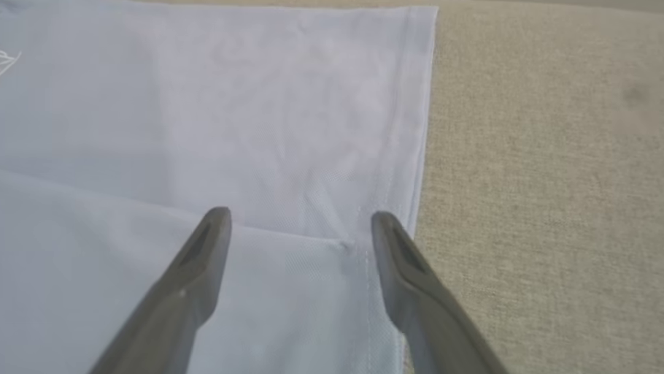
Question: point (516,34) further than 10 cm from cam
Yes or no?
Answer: yes

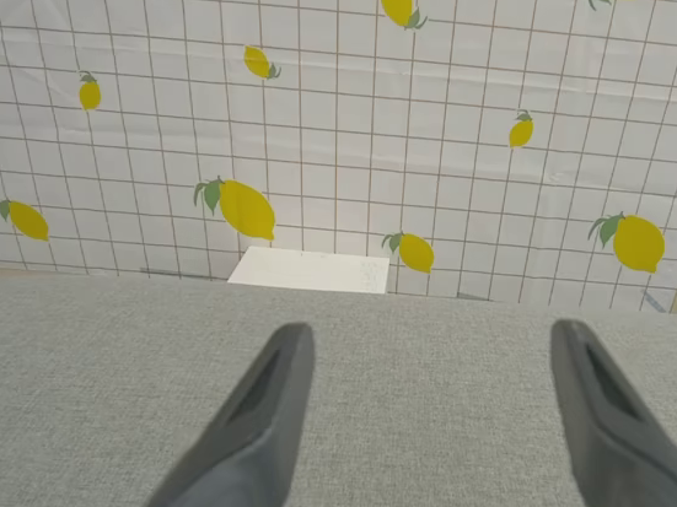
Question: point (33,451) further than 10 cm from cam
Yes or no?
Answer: yes

